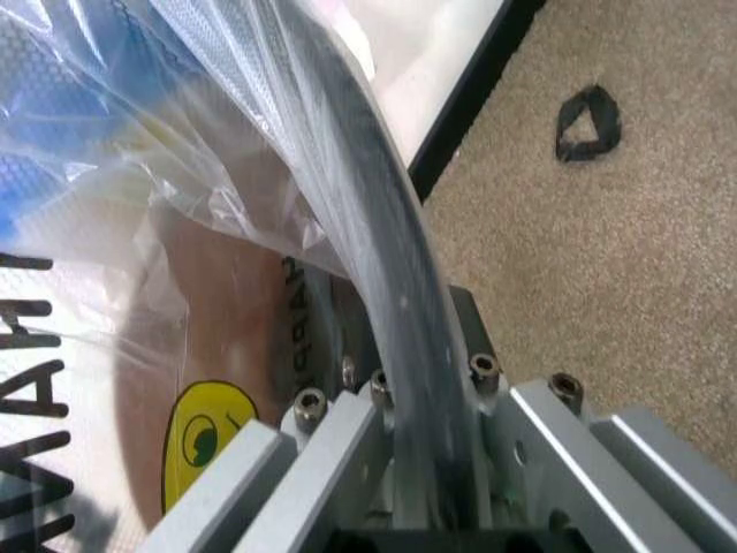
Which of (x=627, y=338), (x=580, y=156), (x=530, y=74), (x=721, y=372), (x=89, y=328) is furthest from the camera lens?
(x=530, y=74)

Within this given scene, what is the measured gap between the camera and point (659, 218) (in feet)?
1.066

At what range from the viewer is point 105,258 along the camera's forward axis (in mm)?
186

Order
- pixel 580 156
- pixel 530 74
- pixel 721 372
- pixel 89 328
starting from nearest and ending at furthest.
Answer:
pixel 89 328 → pixel 721 372 → pixel 580 156 → pixel 530 74

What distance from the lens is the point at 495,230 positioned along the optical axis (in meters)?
0.444

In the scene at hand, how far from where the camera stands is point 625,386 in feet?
1.052

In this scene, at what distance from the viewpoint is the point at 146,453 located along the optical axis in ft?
0.608

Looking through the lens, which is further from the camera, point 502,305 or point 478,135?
point 478,135

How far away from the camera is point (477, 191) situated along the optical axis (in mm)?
473

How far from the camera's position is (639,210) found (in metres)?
0.338

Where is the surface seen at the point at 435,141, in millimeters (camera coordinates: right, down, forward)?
(94, -136, 490)

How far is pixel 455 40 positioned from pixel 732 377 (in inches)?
13.80

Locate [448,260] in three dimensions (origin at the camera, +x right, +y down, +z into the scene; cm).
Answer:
(11.0, -1.8, 48.7)

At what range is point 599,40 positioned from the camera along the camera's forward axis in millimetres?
391

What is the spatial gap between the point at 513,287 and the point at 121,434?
0.370 m

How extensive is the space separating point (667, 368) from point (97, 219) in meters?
0.404

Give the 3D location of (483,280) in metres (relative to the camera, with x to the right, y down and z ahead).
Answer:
(0.141, 0.001, 0.445)

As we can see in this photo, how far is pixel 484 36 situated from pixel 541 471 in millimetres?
458

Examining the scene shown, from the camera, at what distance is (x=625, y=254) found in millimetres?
340

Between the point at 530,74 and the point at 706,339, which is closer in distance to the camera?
the point at 706,339

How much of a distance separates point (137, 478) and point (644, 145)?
0.437 m

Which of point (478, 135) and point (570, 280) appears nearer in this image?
point (570, 280)

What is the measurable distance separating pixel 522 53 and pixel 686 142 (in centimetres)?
20.0
